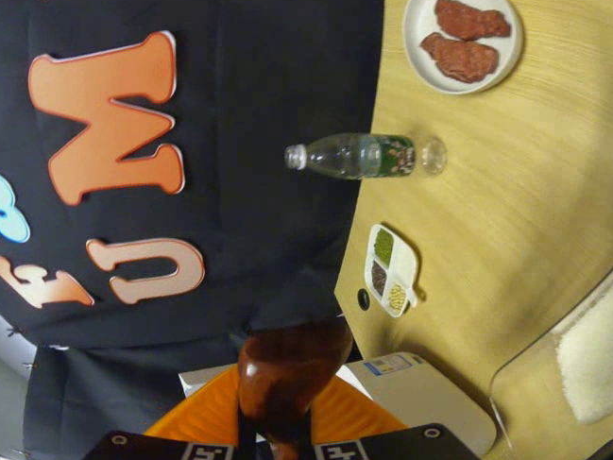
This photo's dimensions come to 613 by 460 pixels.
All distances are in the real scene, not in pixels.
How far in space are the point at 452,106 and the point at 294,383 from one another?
39.5 centimetres

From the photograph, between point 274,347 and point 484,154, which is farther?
point 484,154

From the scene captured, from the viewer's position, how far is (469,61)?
0.26m

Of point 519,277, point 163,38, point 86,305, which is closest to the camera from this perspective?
point 519,277

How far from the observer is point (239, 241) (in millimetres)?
745

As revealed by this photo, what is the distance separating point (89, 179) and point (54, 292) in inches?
19.51

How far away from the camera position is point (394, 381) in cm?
34.2

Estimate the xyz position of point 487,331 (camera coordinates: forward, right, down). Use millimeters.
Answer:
(318, 235, 143)

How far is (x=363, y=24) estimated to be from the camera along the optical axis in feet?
1.44

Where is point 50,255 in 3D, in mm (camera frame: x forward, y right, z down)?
(604, -683, 83)

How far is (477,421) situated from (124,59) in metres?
0.80

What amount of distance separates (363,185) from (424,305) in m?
0.32

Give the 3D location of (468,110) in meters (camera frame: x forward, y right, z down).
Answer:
(0.310, 0.203, -0.163)

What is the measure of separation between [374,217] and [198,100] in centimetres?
43.4

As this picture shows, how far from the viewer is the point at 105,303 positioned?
0.76 meters

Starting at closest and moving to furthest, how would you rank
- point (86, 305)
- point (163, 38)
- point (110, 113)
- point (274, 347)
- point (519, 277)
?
point (274, 347) < point (519, 277) < point (163, 38) < point (110, 113) < point (86, 305)

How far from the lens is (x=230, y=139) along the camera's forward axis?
55.9 cm

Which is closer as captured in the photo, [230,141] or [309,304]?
[230,141]

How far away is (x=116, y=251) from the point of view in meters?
0.66

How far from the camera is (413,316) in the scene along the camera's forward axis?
506 mm

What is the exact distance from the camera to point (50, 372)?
2.532ft

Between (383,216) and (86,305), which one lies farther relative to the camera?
(86,305)

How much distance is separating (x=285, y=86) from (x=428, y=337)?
0.56 metres
